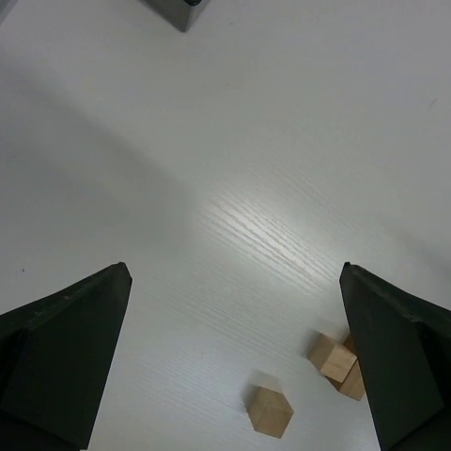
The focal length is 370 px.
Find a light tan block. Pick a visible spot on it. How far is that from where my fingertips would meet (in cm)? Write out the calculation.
Where the fingertips would meet: at (233, 271), depth ≈ 14.9 cm
Light tan block: at (270, 411), depth ≈ 34.1 cm
Ahead = object depth - fingertip depth = 34.1 - 14.9 = 19.2 cm
Right of the fingertips ≈ 2.6 cm
Down from the fingertips ≈ 15.4 cm
Distance = √(ahead² + right² + down²) = √(19.2² + 2.6² + 15.4²) = 24.7 cm
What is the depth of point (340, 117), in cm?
34.8
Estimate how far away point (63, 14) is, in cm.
27.9
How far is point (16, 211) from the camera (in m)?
0.289
